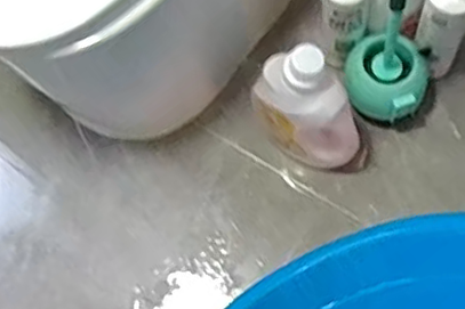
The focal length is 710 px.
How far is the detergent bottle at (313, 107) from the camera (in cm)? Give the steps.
Opposite edges: (276, 54), (340, 170)
Physical size ≈ 20.5 cm
Apparent size = √((340 − 276)² + (170 − 54)²) = 132 px
Distance = focal length × physical size / apparent size = 710 × 20.5 / 132 = 110.3 cm
